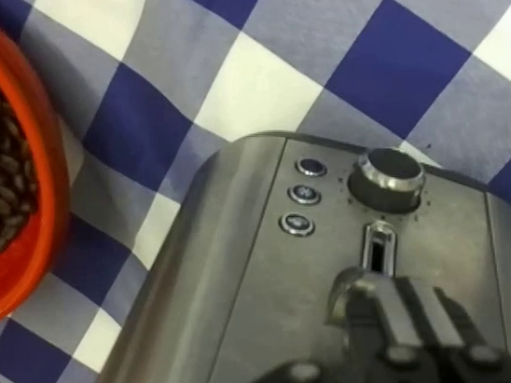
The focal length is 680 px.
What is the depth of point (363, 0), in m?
0.263
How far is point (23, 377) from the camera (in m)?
0.402
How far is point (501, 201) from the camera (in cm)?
27.3
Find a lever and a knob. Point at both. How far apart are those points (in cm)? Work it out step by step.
Lever: pixel (379, 247), depth ≈ 23.0 cm
Knob: pixel (388, 182), depth ≈ 24.1 cm
Difference across the image ≈ 2.4 cm
Depth difference = 24.1 - 23.0 = 1.1 cm
Total distance = √(difference across the image² + depth difference²) = √(2.4² + 1.1²) = 2.6 cm
